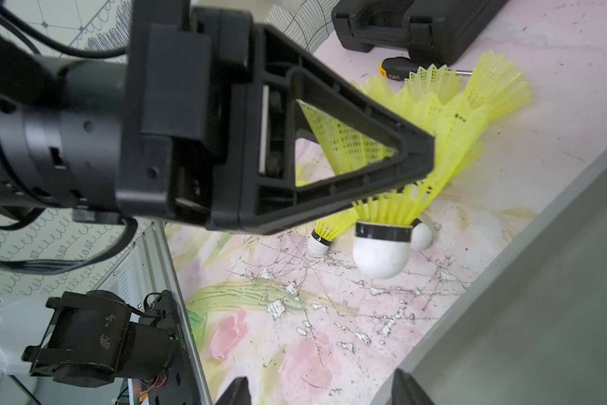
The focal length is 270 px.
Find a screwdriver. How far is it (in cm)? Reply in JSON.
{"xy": [396, 67], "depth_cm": 37.5}
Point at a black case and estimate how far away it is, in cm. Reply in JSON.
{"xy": [433, 27], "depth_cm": 32.0}
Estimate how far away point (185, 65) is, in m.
0.072
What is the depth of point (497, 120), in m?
0.290
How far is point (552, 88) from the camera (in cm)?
27.5
